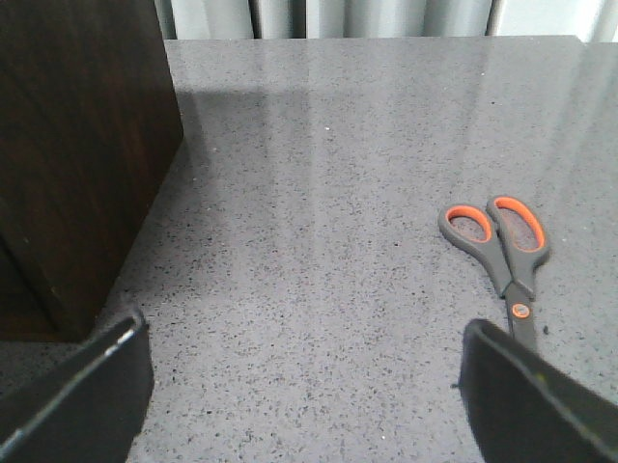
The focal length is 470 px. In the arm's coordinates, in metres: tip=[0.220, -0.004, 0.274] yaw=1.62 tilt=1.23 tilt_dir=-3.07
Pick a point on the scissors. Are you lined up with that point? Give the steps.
Scissors: pixel (509, 264)
Going straight down, the gripper lands: below the image
Offset right in the image: about 0.132 m
Offset up in the image: about 0.169 m
Image right, in the arm's axes = (cos(yaw), sin(yaw)) = (cos(1.62), sin(1.62)) = (-0.049, 0.999)
Image up, in the arm's axes = (-sin(yaw), cos(yaw)) = (-0.999, -0.049)
Move = offset right * image right + offset up * image up = 0.132 * (-0.049, 0.999) + 0.169 * (-0.999, -0.049) = (-0.175, 0.124) m
Target = tip + move = (0.220, -0.004) + (-0.175, 0.124) = (0.045, 0.120) m
Length of the move = sqrt((-0.175)^2 + 0.124^2) = 0.214 m
Lined up (within 0.02 m)? 0.214 >= 0.02, so no
